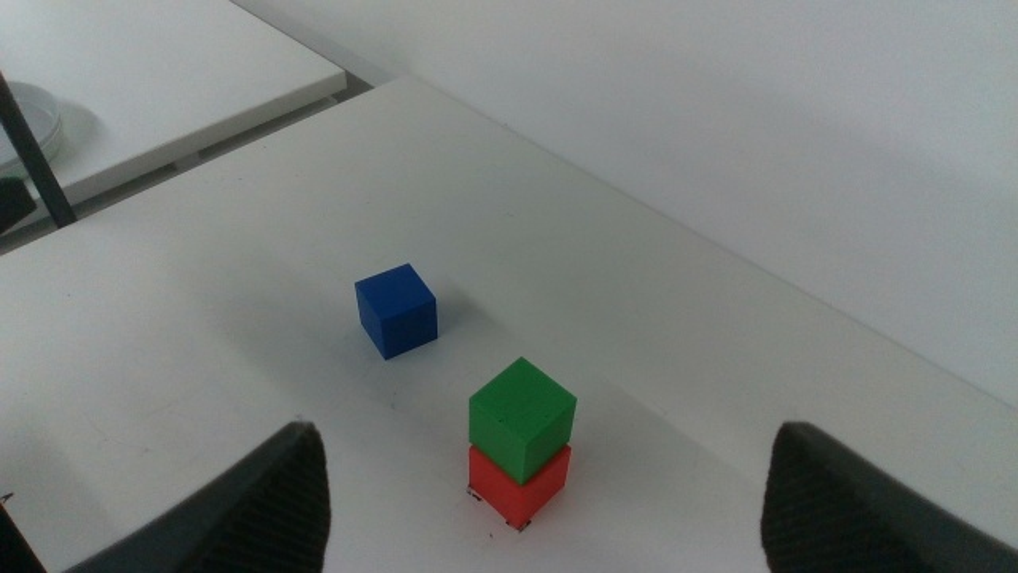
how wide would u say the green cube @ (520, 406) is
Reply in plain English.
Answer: The width across the green cube @ (520, 406) works out to 6.5 cm.
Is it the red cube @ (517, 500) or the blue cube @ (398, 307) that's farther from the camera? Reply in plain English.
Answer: Comparing how far the red cube @ (517, 500) and the blue cube @ (398, 307) are from the camera, the farther is the blue cube.
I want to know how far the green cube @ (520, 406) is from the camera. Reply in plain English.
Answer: In camera coordinates, the green cube @ (520, 406) has a depth of 45.2 cm.
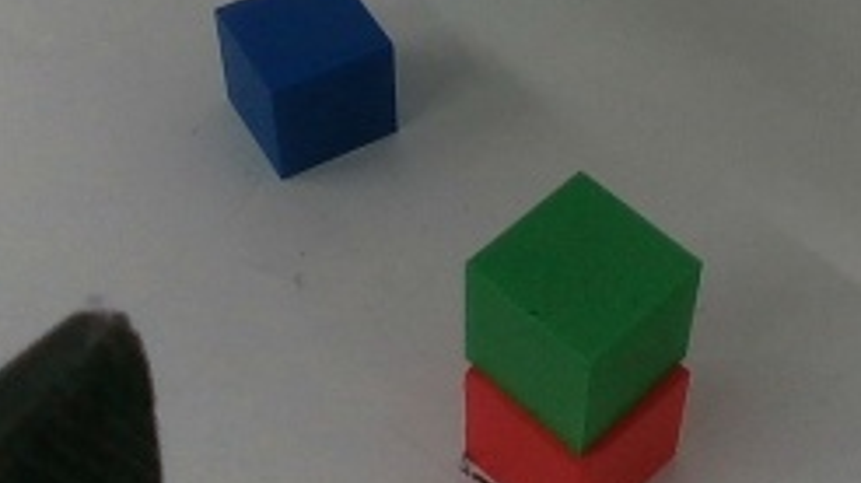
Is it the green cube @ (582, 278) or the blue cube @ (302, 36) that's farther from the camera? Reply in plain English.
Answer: Comparing how far the green cube @ (582, 278) and the blue cube @ (302, 36) are from the camera, the farther is the blue cube.
